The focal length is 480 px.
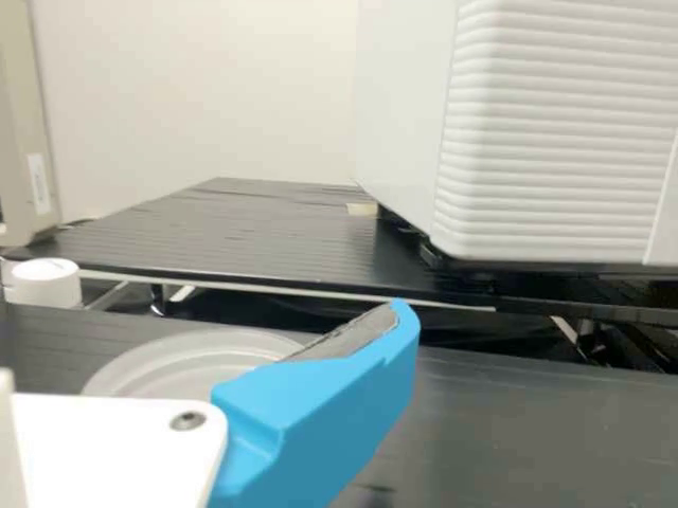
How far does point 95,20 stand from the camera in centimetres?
94.6

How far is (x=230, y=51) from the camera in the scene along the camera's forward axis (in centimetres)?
93.7

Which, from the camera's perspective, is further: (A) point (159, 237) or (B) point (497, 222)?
(A) point (159, 237)

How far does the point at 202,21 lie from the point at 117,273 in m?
0.727

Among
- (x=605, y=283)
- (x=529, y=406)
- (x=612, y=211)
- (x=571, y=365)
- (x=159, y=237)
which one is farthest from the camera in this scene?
(x=159, y=237)

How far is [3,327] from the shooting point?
266 millimetres

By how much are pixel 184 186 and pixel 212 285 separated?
2.334 feet

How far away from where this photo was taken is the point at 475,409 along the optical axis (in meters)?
0.209

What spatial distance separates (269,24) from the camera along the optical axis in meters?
0.916

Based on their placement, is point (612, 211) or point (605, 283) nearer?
point (612, 211)

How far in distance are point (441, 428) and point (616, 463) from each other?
6.5 cm

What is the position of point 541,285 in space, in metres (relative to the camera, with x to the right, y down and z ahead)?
(0.158, 0.025, 0.373)

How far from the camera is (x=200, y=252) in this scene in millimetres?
423

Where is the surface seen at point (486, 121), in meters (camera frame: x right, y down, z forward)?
(0.081, -0.072, 0.263)

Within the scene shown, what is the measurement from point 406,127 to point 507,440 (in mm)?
257

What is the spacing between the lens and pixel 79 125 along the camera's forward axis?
3.308ft

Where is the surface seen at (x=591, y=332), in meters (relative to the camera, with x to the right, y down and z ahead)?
(0.316, 0.099, 0.599)

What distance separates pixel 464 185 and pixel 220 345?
161 mm

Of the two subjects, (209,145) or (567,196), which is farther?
(209,145)

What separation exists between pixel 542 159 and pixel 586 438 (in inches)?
5.95

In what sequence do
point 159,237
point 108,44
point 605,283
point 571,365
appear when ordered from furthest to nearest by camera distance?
point 108,44, point 159,237, point 605,283, point 571,365

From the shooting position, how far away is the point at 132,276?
37.4 centimetres

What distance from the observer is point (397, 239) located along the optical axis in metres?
0.516
